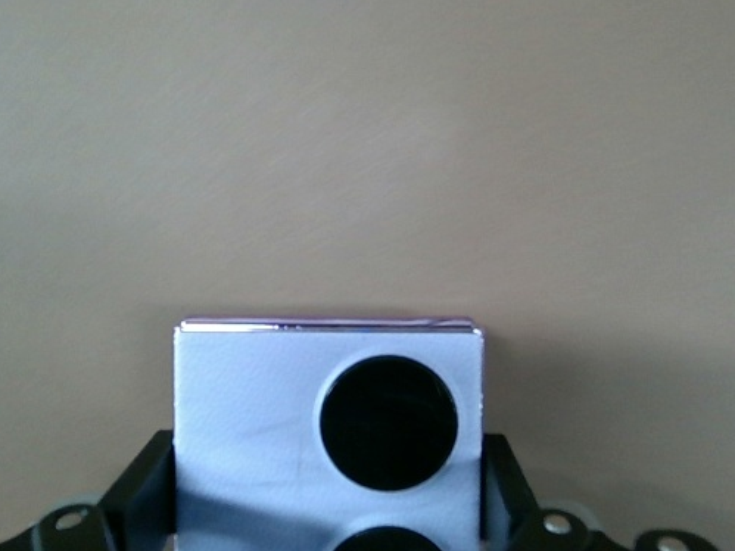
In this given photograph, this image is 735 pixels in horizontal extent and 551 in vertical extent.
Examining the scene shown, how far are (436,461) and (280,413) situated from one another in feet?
0.127

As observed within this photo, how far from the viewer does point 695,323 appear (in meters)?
0.162

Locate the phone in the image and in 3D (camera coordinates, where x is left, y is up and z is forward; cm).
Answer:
(254, 405), at (2.7, -3.1, 13.9)

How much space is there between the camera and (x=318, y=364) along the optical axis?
13.9 centimetres

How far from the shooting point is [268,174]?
16.9 centimetres

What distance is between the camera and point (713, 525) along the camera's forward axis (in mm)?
164

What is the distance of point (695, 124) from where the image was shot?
16.0cm

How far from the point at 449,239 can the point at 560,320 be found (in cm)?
4.0

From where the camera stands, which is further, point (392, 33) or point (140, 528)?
point (392, 33)

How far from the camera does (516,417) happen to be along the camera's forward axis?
0.167 m

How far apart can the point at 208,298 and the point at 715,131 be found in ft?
0.511

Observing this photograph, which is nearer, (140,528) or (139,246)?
(140,528)

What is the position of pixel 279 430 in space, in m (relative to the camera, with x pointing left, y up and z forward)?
(0.021, -0.037, 0.139)

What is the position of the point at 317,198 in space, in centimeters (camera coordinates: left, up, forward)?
(1.5, 2.3, 16.8)

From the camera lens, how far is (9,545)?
11.3cm

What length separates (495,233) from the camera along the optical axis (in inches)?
6.50

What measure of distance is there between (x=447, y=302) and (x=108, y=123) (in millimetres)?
116

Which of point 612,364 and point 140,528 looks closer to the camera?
point 140,528
